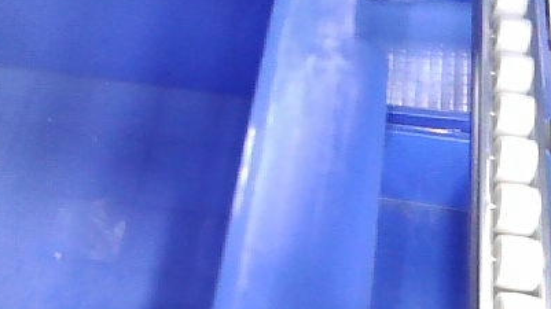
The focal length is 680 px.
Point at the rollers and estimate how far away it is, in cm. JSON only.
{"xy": [517, 198], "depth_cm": 41.8}
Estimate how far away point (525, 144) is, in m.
0.444
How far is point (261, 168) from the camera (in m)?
0.112
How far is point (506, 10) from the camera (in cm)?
51.8
